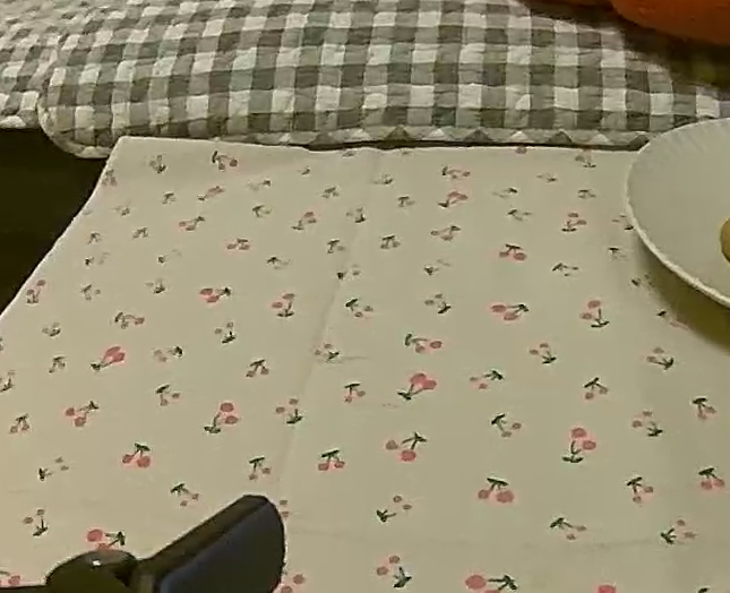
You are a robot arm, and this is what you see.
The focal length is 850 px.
Depth difference? the spot at pixel (707, 118) vs. the spot at pixel (593, 486). Answer: ~7.4 inches
Depth difference? the spot at pixel (489, 89) vs. the spot at pixel (634, 420). Answer: ~7.6 inches
In this picture, how far from the camera is the spot at pixel (417, 135)? Answer: ~21.0 inches
Measure the spot at pixel (489, 89) to the spot at pixel (634, 420), straight line. Answer: ~10.6 inches
How far is the spot at pixel (417, 135) located from the spot at pixel (707, 118)? Answer: ~7.4 inches
Find the distance between the spot at pixel (122, 27) and the camera. Answer: ~23.6 inches
What's the distance to the spot at pixel (430, 149) from the camera position? Answer: ~21.1 inches
